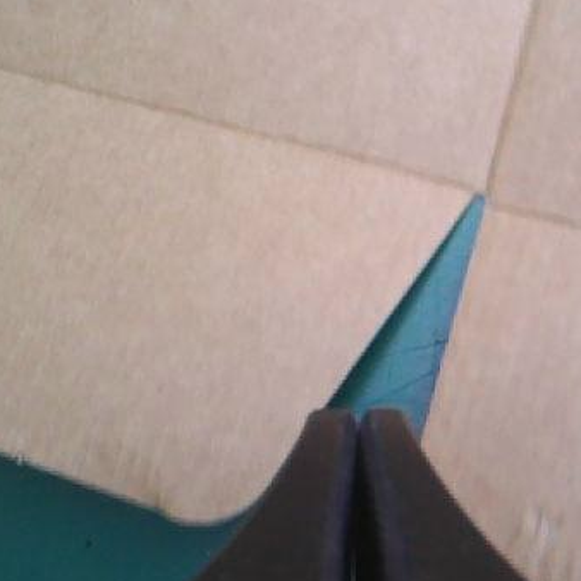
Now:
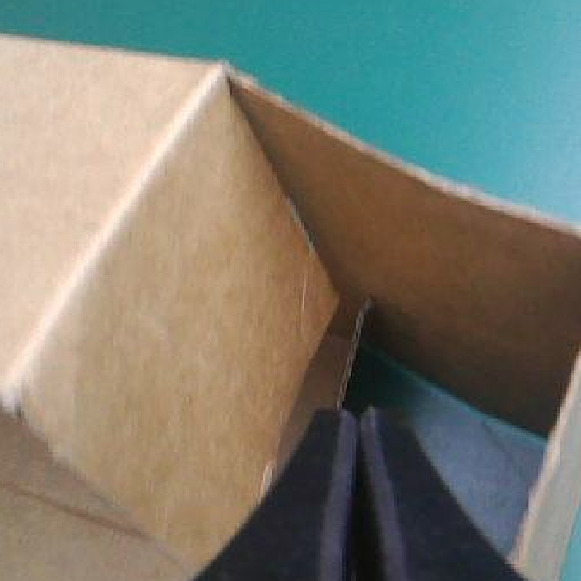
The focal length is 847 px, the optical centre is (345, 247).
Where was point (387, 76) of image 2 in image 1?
out of view
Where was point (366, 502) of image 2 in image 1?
on the gripper
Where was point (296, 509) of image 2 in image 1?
on the gripper
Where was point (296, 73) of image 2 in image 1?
out of view
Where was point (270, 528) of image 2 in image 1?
on the gripper
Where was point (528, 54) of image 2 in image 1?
out of view
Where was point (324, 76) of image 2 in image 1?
out of view
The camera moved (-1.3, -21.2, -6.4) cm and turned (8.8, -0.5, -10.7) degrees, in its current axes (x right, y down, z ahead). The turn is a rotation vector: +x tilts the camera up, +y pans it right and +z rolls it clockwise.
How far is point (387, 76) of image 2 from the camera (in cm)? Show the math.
In image 1: out of view, so can't triangulate
Depth by eye ≈ 41.7 cm
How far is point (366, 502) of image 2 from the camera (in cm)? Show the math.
In image 1: it moves with the camera, so can't triangulate
Depth by eye ≈ 9.7 cm
